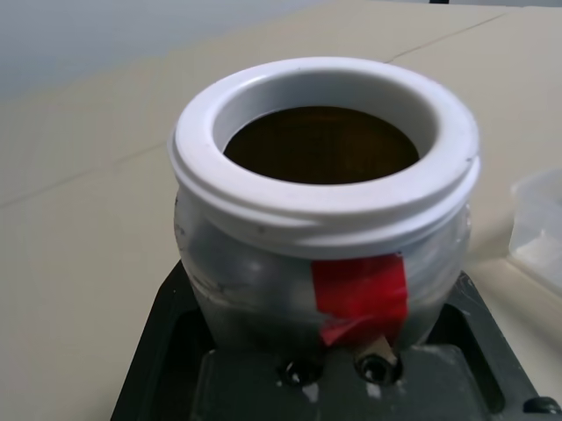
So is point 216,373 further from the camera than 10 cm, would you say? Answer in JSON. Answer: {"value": false}
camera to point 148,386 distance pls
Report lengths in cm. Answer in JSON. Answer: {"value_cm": 6.6}
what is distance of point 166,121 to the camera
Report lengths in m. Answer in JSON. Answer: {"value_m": 0.399}
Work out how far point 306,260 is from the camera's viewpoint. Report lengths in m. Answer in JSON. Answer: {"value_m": 0.056}
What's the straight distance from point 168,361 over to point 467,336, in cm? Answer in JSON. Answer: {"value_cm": 6.3}
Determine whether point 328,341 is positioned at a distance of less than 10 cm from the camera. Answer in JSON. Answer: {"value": true}
